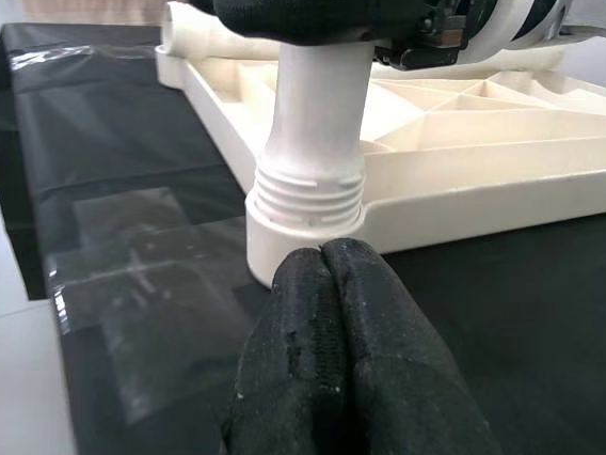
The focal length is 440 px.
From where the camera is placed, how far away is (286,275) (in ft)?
0.259

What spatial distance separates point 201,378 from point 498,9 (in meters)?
0.165

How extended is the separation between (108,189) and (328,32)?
0.610 feet

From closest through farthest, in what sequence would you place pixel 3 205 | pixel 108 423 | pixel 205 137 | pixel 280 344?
pixel 280 344 < pixel 108 423 < pixel 205 137 < pixel 3 205

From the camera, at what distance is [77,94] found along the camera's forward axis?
357 mm

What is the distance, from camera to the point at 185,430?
0.134 metres

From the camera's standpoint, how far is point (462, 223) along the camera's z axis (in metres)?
0.218

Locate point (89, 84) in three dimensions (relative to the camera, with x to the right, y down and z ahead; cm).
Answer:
(-18.8, -12.5, 37.8)

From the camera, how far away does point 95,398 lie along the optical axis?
0.140 metres

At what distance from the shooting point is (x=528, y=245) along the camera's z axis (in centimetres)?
24.4

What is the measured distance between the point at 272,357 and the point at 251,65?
33.7 centimetres

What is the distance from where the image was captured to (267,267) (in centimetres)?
17.7

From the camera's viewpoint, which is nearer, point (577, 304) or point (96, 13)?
point (577, 304)

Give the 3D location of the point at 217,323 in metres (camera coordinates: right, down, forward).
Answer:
(-0.034, 0.038, 0.175)

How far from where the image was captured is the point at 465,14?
0.479 feet

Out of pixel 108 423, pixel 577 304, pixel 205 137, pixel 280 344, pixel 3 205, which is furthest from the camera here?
pixel 3 205

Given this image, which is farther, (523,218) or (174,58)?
(174,58)

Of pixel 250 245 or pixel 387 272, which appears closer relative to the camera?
pixel 387 272

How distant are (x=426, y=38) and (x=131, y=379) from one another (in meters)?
0.151

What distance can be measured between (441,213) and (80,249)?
0.555ft

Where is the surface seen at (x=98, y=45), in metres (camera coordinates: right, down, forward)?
(-0.229, -0.204, 0.481)

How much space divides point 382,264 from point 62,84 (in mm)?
387

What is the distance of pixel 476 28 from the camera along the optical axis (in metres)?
0.152
